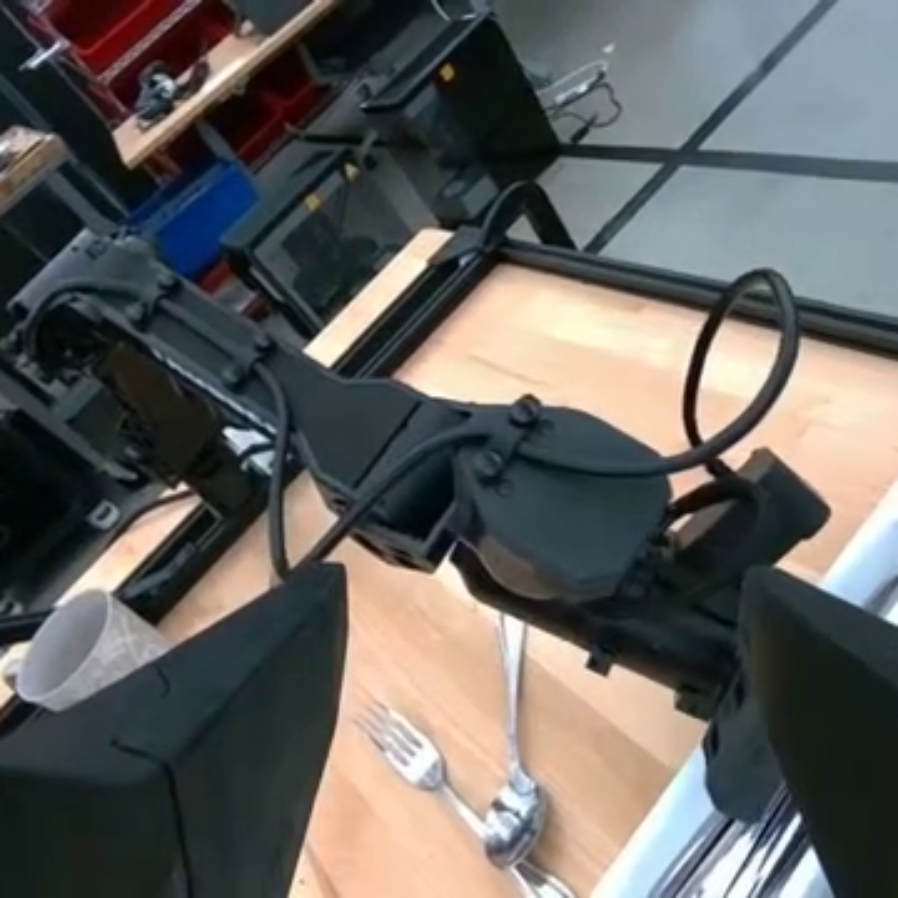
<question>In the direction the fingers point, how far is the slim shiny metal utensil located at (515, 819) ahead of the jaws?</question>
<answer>10.0 inches.</answer>
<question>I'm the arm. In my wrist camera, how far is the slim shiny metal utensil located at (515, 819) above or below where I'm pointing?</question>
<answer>Down: 11.7 inches.</answer>
